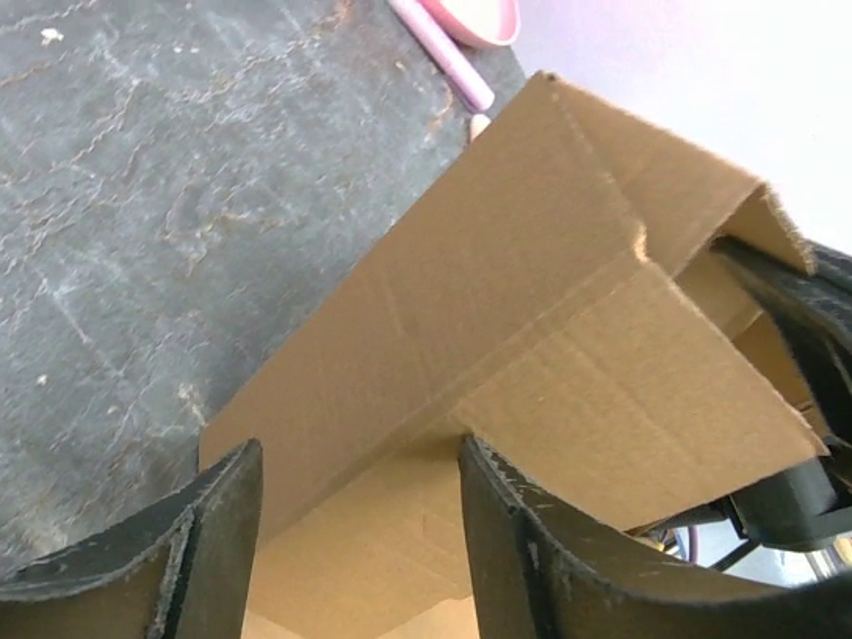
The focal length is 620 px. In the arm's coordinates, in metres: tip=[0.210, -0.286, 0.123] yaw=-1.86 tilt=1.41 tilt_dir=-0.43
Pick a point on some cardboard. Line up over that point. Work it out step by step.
Cardboard: pixel (548, 309)
Going straight down, the gripper lands at: (161, 536)
Offset right in the picture: about 0.006 m
Offset up in the picture: about 0.018 m
Picture right, in the arm's axes = (cos(yaw), sin(yaw)) = (cos(-1.86), sin(-1.86)) = (-0.285, -0.958)
Picture up, in the arm's axes = (-sin(yaw), cos(yaw)) = (0.958, -0.285)
Move = offset right * picture right + offset up * picture up = 0.006 * (-0.285, -0.958) + 0.018 * (0.958, -0.285) = (0.016, -0.011) m
Target = tip + move = (0.210, -0.286) + (0.016, -0.011) = (0.226, -0.297) m
Distance to move = sqrt(0.016^2 + (-0.011)^2) = 0.019 m
Lined up already (within 0.02 m)? 0.019 < 0.02, so yes
